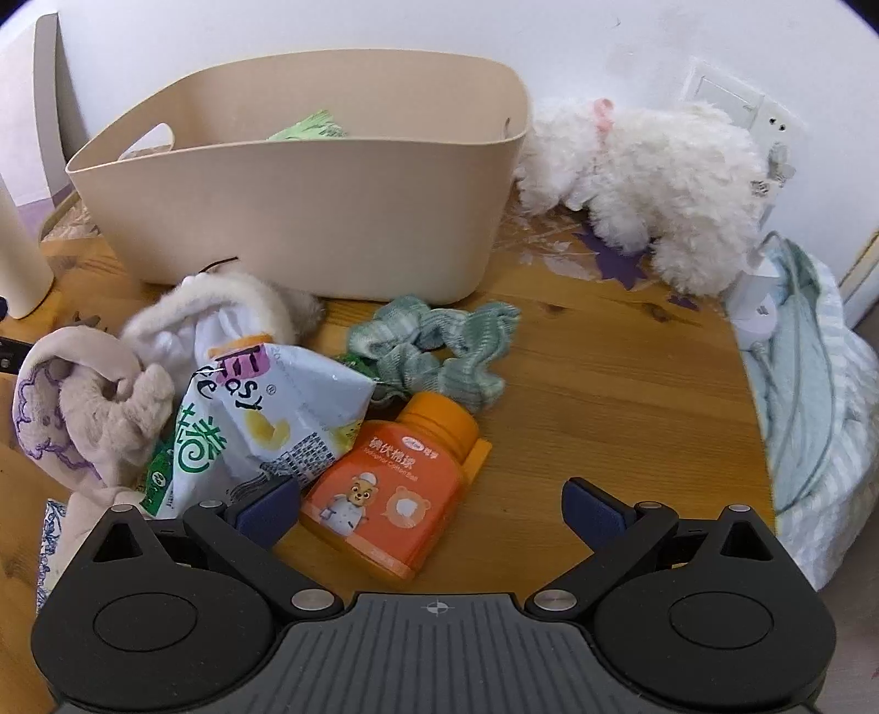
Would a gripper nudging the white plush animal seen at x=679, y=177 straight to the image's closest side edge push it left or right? right
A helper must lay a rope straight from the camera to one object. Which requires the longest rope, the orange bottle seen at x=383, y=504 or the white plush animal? the white plush animal
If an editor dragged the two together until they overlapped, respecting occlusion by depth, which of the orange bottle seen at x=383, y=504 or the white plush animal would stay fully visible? the orange bottle
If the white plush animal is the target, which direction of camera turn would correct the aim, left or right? right
